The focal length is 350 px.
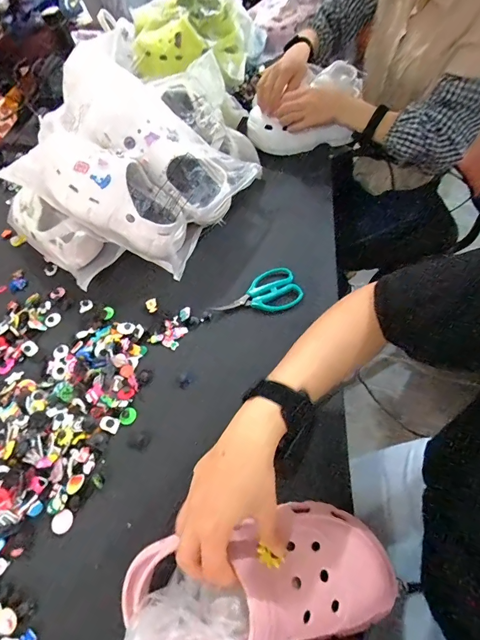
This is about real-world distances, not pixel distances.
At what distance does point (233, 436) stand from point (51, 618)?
0.319m

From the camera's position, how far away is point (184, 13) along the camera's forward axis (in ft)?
2.688

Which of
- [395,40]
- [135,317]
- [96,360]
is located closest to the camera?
[96,360]

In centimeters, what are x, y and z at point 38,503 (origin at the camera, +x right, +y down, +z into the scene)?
(-26.4, 24.0, 46.4)

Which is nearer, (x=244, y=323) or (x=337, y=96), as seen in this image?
(x=244, y=323)

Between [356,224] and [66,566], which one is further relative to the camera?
[356,224]

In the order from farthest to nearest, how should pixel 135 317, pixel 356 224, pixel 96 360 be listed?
pixel 356 224 → pixel 135 317 → pixel 96 360

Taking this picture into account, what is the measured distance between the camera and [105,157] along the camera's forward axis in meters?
0.587

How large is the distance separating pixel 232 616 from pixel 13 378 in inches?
19.33

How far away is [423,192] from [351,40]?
0.444 metres

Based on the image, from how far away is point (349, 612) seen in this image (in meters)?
0.302

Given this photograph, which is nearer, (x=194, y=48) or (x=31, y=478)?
(x=31, y=478)

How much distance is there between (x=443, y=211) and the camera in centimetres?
109.0

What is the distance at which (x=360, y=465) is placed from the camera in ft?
2.225

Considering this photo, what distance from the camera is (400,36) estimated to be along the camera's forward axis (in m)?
0.786

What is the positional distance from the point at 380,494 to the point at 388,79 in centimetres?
88.2

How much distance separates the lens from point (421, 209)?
3.602 ft

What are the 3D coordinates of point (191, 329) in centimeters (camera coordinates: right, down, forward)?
(-8.0, 1.5, 58.2)

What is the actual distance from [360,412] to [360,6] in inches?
44.18

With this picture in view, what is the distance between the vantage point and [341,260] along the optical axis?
4.455 ft

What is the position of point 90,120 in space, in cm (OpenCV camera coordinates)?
(-25.3, -33.7, 59.7)

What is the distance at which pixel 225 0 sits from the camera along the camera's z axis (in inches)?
32.93

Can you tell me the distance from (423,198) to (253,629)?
3.630 feet
